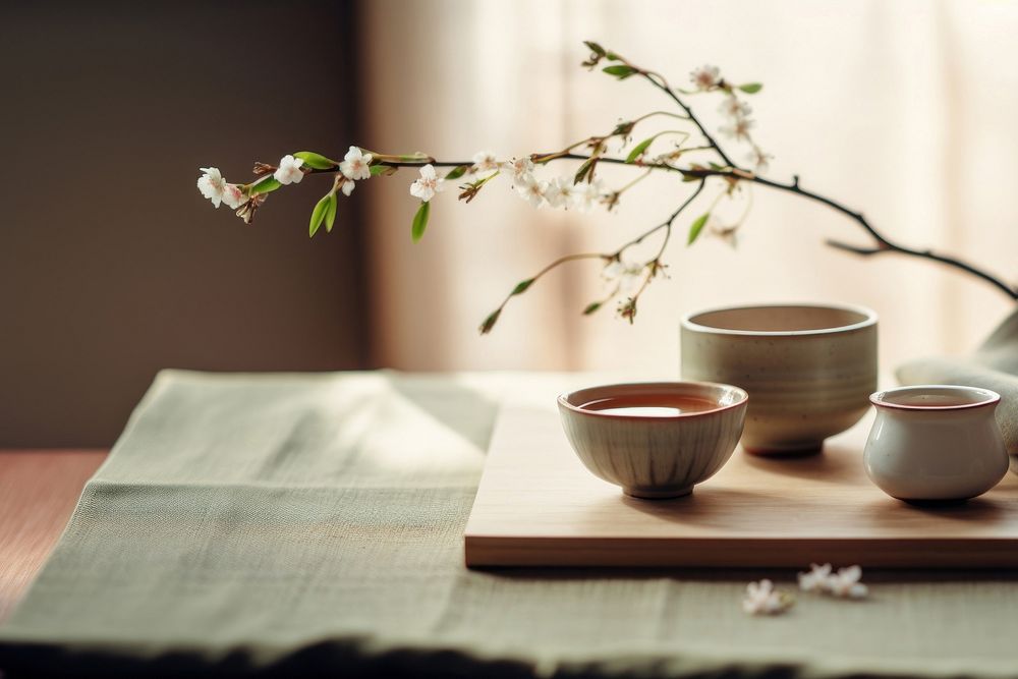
**Question:** Depth estimate for the ceramic tea bowl @ (654, 433), please. Answer in mm. Answer in JSON.
**Answer:** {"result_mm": 815}

**Question:** Could you figure out which of pixel (428, 458) and pixel (437, 552) is farther away? Answer in JSON.
**Answer:** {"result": "pixel (428, 458)"}

**Question:** Say the depth of the beige ceramic cup @ (787, 368). Answer in mm. Answer in JSON.
**Answer:** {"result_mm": 896}

